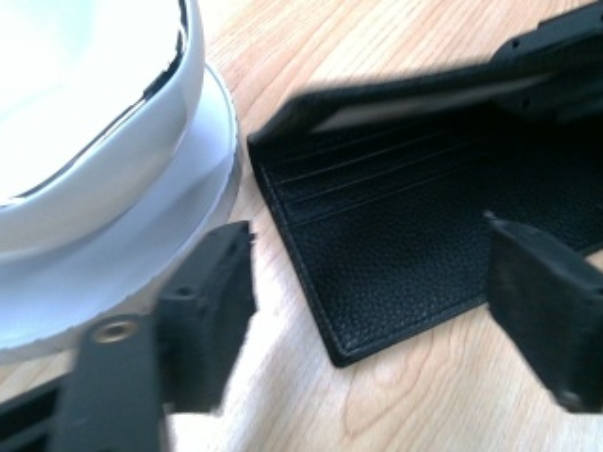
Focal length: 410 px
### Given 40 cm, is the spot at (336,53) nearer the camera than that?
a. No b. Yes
b.

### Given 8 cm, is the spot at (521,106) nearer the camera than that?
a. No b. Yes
a.

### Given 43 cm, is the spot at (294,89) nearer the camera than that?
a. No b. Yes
b.

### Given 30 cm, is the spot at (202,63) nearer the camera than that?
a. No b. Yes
b.

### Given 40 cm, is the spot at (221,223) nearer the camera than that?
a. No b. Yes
b.

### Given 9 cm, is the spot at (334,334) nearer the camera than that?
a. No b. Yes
a.

